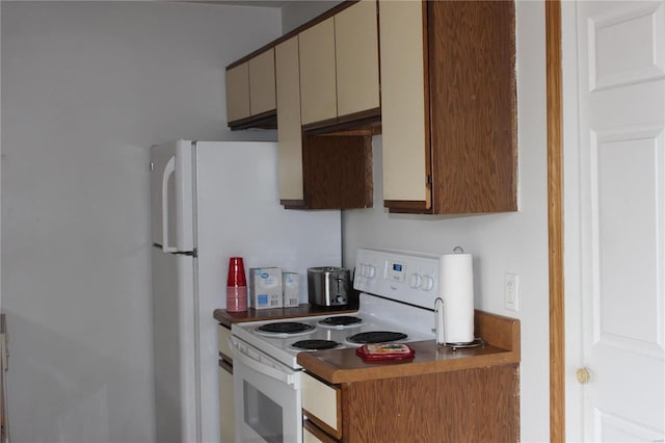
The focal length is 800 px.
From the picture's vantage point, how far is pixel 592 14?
2246 millimetres

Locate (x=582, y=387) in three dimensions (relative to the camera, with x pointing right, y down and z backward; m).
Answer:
(0.73, 0.48, -2.33)

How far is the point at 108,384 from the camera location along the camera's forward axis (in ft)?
13.7

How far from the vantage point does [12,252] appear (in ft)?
13.0

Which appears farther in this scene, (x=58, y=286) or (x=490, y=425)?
(x=58, y=286)

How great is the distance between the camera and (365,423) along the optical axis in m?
2.40

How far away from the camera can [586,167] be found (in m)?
2.30

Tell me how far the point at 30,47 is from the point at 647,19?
3.02m

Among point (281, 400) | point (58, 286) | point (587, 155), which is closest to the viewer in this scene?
point (587, 155)

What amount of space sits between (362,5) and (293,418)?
144 cm

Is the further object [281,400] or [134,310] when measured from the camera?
[134,310]

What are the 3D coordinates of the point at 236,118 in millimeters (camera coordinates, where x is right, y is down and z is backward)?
(-504, -542, -4176)

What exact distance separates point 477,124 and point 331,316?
1278mm

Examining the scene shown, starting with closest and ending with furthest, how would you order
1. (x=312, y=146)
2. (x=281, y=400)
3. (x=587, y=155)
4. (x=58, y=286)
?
(x=587, y=155) → (x=281, y=400) → (x=312, y=146) → (x=58, y=286)

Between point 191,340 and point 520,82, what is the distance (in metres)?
1.87

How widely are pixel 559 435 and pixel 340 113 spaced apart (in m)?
1.37

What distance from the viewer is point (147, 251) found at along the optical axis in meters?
4.20

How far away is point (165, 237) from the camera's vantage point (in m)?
3.76

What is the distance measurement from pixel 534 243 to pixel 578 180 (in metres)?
0.25

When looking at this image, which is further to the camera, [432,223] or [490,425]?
[432,223]

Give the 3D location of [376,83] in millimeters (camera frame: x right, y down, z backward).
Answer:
(151, -471, -2729)

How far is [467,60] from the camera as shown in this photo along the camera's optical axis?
248cm

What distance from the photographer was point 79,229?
4086 mm
